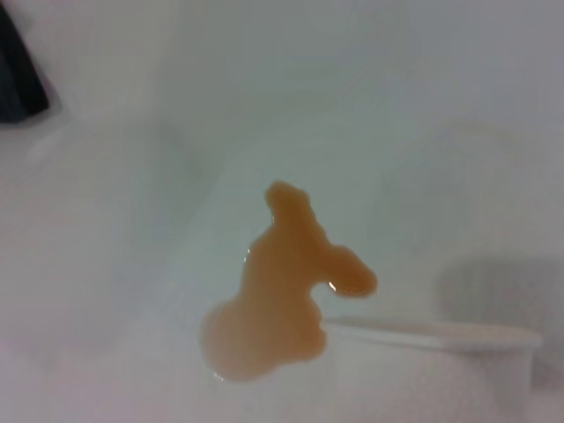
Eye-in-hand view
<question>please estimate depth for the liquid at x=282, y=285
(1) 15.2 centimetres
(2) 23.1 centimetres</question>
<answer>(2) 23.1 centimetres</answer>
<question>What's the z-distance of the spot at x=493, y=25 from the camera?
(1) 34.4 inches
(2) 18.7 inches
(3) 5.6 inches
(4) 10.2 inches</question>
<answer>(4) 10.2 inches</answer>
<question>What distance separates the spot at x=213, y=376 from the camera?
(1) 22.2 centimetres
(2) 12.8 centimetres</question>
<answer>(1) 22.2 centimetres</answer>
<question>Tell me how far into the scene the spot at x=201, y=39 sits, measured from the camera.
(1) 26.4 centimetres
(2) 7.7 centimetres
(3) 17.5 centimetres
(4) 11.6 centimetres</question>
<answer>(1) 26.4 centimetres</answer>
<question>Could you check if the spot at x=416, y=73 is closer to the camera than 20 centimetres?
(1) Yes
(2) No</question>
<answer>(2) No</answer>
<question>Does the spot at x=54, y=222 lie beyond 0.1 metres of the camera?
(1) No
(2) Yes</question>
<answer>(2) Yes</answer>
